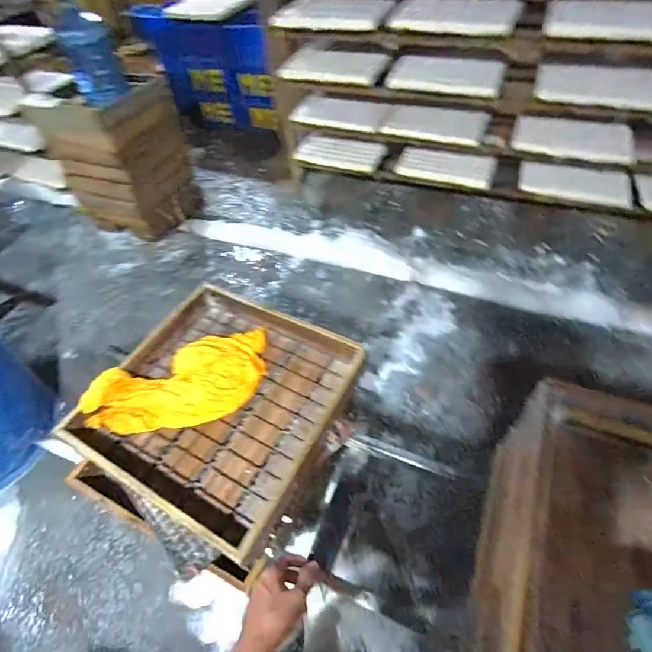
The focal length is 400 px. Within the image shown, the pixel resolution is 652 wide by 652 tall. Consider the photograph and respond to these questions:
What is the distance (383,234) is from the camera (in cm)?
249.4

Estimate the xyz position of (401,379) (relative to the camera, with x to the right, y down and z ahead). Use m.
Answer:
(0.343, 0.244, 1.826)

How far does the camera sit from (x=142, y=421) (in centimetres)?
100.5

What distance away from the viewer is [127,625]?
4.220 ft

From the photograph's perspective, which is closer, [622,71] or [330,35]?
[622,71]

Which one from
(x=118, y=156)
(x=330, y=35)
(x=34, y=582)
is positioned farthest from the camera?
(x=118, y=156)

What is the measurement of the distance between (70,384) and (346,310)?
1.526 m

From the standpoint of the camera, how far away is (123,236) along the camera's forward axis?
2.424 m

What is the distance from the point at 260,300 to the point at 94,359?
0.954m

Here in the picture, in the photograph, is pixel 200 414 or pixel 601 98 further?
pixel 601 98

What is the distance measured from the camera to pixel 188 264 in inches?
94.02

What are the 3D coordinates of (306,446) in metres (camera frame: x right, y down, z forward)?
(-0.045, 0.276, 0.911)

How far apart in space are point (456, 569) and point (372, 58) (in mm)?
2203

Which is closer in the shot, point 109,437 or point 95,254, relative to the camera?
point 109,437

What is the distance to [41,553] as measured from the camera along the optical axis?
1435 millimetres

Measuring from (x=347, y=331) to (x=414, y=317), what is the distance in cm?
36.2

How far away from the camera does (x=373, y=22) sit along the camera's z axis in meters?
1.785

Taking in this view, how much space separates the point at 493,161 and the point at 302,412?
185.8cm

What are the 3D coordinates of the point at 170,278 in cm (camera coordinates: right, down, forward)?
(-91.0, -27.8, 233.1)

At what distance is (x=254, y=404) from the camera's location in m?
1.037

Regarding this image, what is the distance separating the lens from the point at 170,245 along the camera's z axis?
2.447 metres

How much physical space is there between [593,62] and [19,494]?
9.767ft

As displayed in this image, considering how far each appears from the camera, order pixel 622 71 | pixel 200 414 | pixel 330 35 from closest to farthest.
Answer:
1. pixel 200 414
2. pixel 622 71
3. pixel 330 35
